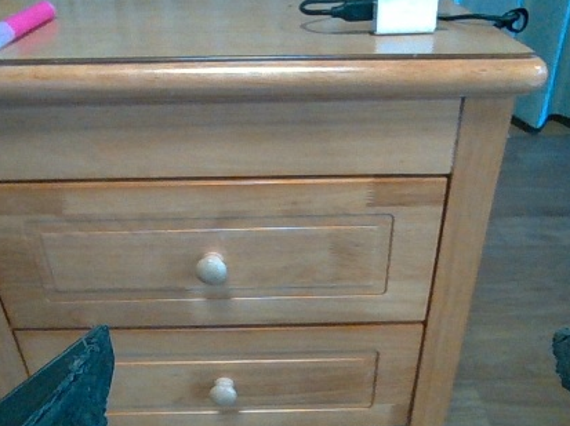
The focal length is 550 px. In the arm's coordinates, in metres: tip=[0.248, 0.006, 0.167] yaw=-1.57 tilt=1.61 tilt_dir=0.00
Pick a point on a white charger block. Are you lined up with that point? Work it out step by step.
White charger block: at (406, 3)
Where the gripper would land if lowered straight down: below the picture
Error right in the picture ~ 0.083 m
Error up in the picture ~ 0.357 m
Picture right, in the arm's axes = (cos(yaw), sin(yaw)) = (cos(-1.57), sin(-1.57)) = (0.001, -1.000)
Picture up, in the arm's axes = (-sin(yaw), cos(yaw)) = (1.000, 0.001)
Move = error right * picture right + error up * picture up = 0.083 * (0.001, -1.000) + 0.357 * (1.000, 0.001) = (0.357, -0.083) m
New position = tip + move = (0.248, 0.006) + (0.357, -0.083) = (0.605, -0.077) m
Distance to move = sqrt(0.357**2 + (-0.083)**2) = 0.367 m
Lined up (within 0.02 m)? 0.367 >= 0.02, so no
